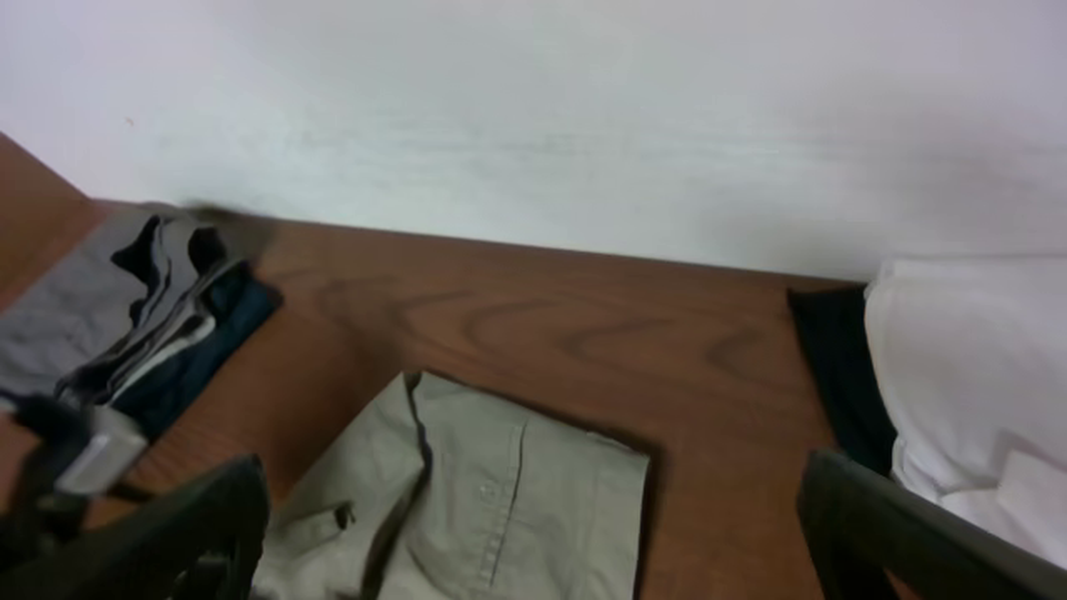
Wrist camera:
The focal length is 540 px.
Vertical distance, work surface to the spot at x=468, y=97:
19.5 cm
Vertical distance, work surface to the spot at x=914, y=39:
23.2 cm
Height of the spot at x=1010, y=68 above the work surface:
21.3 cm
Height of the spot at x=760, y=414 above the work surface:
0.0 cm
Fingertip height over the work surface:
35.2 cm
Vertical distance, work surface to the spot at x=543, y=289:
0.0 cm
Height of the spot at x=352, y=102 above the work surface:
19.1 cm
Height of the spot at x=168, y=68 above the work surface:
23.4 cm
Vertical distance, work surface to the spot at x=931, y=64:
21.7 cm
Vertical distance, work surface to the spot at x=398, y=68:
22.4 cm
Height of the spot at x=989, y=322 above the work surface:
3.6 cm
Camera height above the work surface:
44.6 cm
